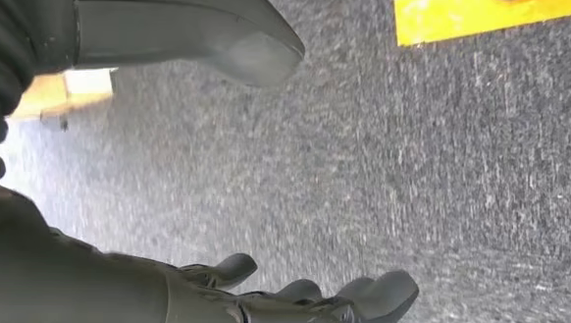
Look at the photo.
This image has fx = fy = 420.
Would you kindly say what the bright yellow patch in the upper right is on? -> The bright yellow patch appears to be on the speckled floor.
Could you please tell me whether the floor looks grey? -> Yes, it looks grey.
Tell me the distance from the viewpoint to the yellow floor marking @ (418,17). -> 26.9 inches
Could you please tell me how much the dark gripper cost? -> I'm sorry, but the photo can't show how much the gripper cost.
